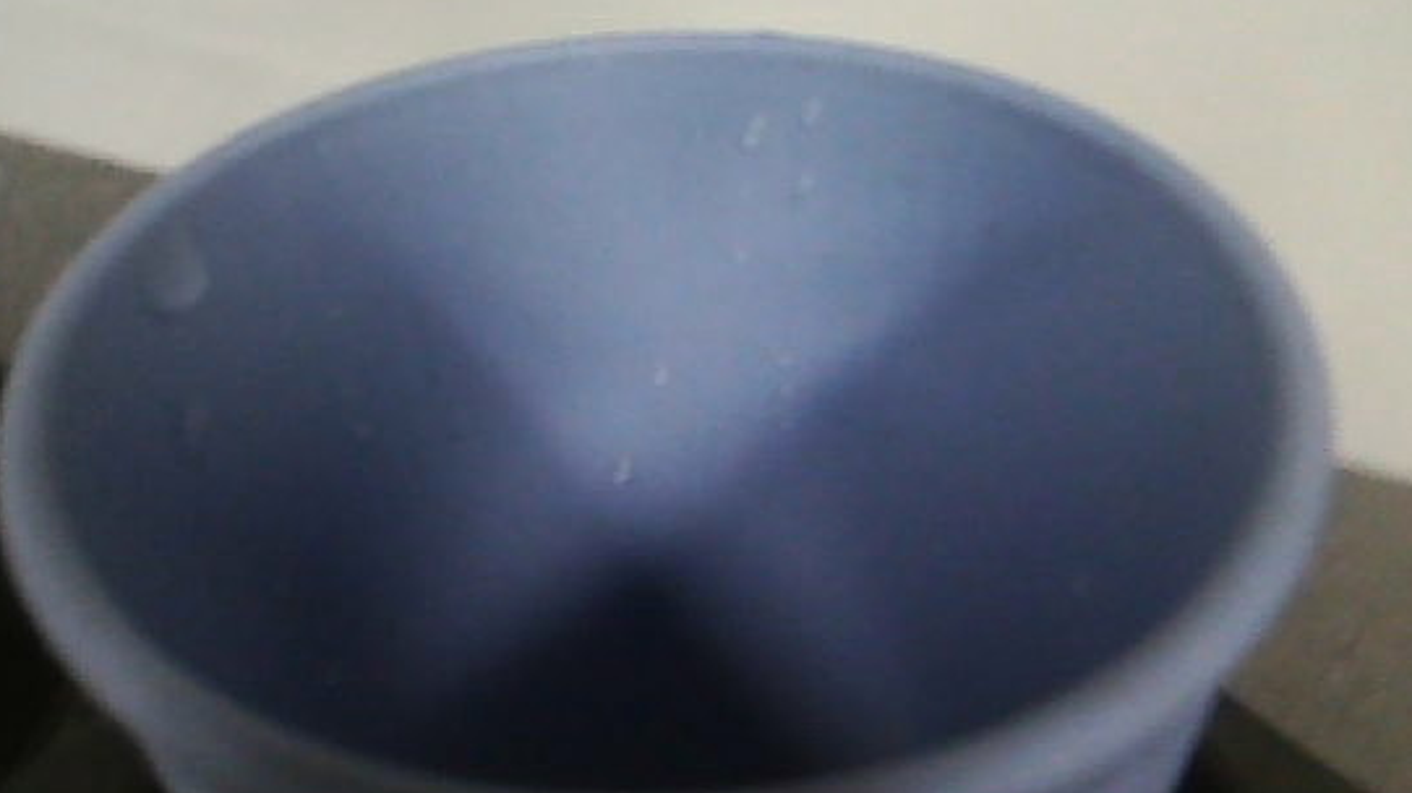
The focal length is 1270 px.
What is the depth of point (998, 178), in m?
0.117
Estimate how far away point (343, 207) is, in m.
0.118
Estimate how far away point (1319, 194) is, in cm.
37.1
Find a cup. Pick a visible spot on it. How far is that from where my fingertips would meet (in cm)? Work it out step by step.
Where the fingertips would meet: pixel (692, 687), depth ≈ 11.7 cm
Cup: pixel (672, 512), depth ≈ 13.7 cm
Ahead = object depth − fingertip depth = 13.7 − 11.7 = 2.0 cm
Right of the fingertips ≈ -0.2 cm
Down from the fingertips ≈ -1.3 cm
Distance = √(ahead² + right² + down²) = √(2.0² + (-0.2)² + (-1.3)²) = 2.4 cm
